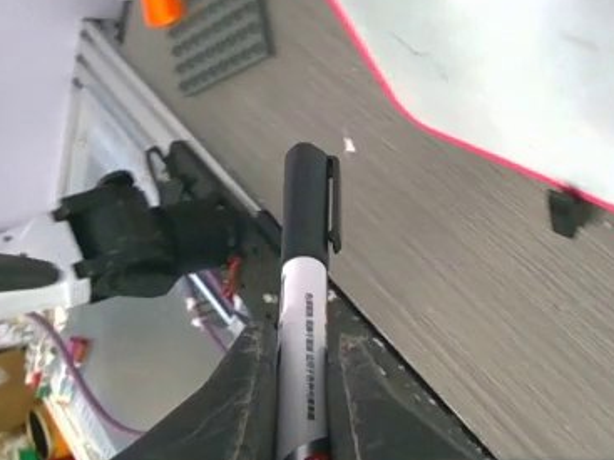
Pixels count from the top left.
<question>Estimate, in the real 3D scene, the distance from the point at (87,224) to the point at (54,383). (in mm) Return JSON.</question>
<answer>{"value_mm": 575}</answer>
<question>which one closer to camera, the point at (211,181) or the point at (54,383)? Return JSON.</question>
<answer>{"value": "point at (211,181)"}</answer>
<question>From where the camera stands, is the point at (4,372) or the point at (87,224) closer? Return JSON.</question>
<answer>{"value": "point at (87,224)"}</answer>
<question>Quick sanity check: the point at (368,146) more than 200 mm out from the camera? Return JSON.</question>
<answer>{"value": true}</answer>
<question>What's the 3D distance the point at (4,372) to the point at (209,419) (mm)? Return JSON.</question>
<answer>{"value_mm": 3138}</answer>
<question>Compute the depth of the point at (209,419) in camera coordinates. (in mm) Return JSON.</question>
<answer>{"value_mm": 93}</answer>
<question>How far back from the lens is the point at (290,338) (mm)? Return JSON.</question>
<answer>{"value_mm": 136}</answer>
